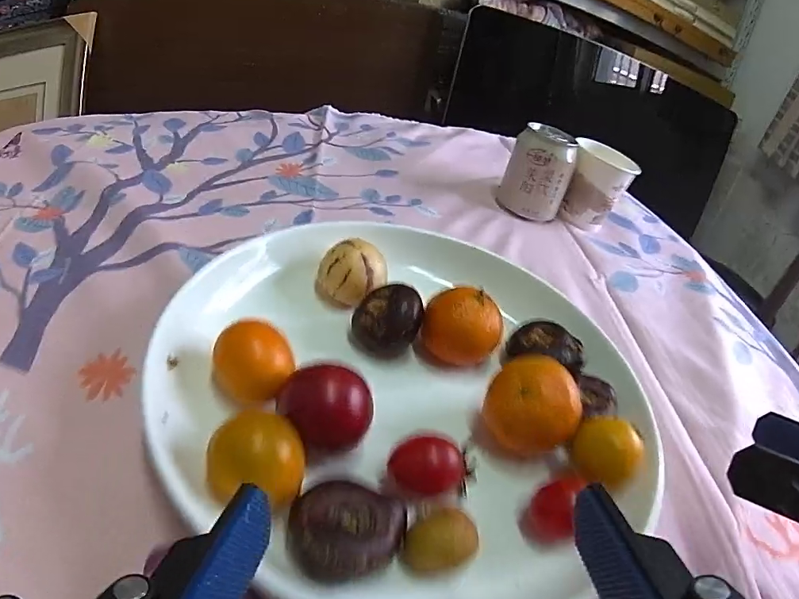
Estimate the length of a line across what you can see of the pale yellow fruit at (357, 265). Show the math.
True span ≈ 4.3 cm
Edges: (320, 293), (379, 250)
Apparent span = √((379 - 320)² + (293 - 250)²) = 73 px
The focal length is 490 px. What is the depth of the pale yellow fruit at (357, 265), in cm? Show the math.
Depth = focal length · true span / apparent span = 490 · 4.3 / 73 = 28.9 cm
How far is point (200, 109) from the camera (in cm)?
92.9
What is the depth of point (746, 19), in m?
1.064
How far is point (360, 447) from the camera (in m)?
0.223
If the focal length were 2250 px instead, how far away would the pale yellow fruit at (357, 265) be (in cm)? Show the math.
Depth = focal length · true span / apparent span = 2250 · 4.3 / 73 = 132.5 cm
